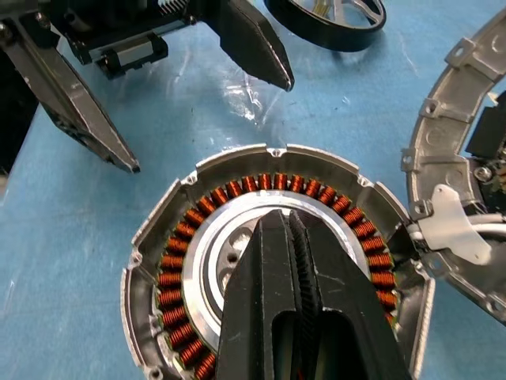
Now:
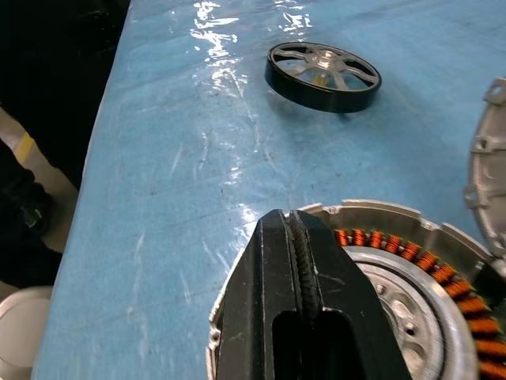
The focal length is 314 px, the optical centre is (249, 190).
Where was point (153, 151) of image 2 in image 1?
hidden
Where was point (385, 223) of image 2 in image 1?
[325, 173]
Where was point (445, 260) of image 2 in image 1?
[370, 217]
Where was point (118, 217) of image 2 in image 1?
hidden
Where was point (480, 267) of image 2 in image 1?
[397, 227]
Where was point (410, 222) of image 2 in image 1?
[349, 176]
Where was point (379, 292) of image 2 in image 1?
hidden
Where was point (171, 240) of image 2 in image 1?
hidden
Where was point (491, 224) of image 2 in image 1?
[417, 189]
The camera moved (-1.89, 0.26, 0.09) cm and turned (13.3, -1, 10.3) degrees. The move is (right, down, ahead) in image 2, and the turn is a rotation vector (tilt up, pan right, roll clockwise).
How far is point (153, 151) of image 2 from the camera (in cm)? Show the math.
Same point in image 1: hidden, so can't triangulate
Estimated depth ~ 23.6 cm
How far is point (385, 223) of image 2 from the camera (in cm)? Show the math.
Same point in image 1: (325, 173)
Lens distortion: small
Without the rotation = (325, 173) rotated by (-13.3, 1, -10.3) degrees = (334, 232)
Disparity in x = 334 - 385 = -51 px
Pixels from centre = 334 - 249 = 85 px
Depth = (focal length * move right - pixels from centre * move ahead) / disparity = (314 * (-1.89) - 85 * 0.09) / (-51) = (-593.46 - 7.65) / (-51) = -601.11 / (-51) = 11.8 cm
